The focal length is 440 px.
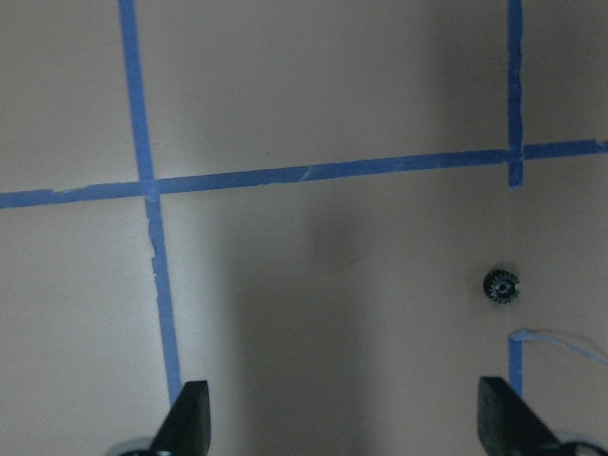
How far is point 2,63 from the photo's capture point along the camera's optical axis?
10.26 inches

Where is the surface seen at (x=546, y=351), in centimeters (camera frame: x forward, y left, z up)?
(30.3, -16.5, -8.4)

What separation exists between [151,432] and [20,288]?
12.8cm

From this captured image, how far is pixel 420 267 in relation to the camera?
0.29 meters

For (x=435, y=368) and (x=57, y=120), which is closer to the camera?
(x=57, y=120)

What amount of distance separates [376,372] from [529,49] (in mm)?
230

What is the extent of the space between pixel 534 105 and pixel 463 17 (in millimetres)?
71

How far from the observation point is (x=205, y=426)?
0.14 meters

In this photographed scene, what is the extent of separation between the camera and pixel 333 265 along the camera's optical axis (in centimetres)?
28.6

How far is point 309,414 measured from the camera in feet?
0.99

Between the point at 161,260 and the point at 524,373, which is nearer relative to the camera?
the point at 161,260

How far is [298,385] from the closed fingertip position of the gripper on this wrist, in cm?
14.7

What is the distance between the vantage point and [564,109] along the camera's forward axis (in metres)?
0.28

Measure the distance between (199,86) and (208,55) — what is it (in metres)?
0.02

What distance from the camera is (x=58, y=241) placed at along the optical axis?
10.92 inches

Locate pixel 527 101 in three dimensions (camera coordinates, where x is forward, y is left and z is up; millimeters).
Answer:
(278, -140, 81)

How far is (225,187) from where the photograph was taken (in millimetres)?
273

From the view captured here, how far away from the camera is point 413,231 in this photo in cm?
28.5

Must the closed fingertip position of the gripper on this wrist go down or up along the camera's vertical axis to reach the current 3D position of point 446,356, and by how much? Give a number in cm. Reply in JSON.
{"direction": "down", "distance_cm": 2.9}

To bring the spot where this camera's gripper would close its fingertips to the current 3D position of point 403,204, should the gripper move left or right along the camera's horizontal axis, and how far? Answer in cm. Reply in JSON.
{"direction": "right", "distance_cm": 4.9}

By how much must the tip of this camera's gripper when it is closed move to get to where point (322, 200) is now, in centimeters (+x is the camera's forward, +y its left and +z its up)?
(11.8, 0.2, 7.6)

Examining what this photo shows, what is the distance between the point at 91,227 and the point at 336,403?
0.652ft

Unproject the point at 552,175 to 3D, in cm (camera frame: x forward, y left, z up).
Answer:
(28.5, -15.9, 3.5)

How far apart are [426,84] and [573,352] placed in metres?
0.21
